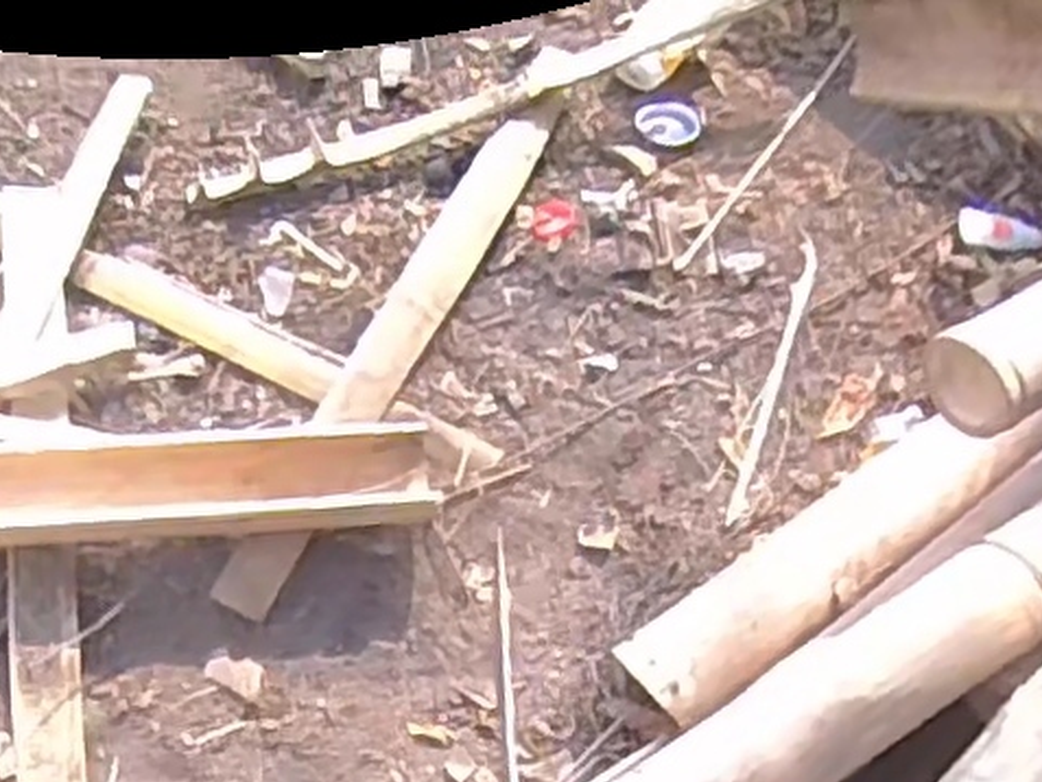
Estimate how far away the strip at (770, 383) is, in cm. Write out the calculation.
Edge pixels: (815, 244), (729, 527)
Real size ≈ 21.1 cm
Size in the image = √((815 − 729)² + (527 − 244)²) = 296 px
Focal length ≈ 1260 px
Depth = focal length × real size ÷ size in the image = 1260 × 21.1 ÷ 296 = 89.8 cm
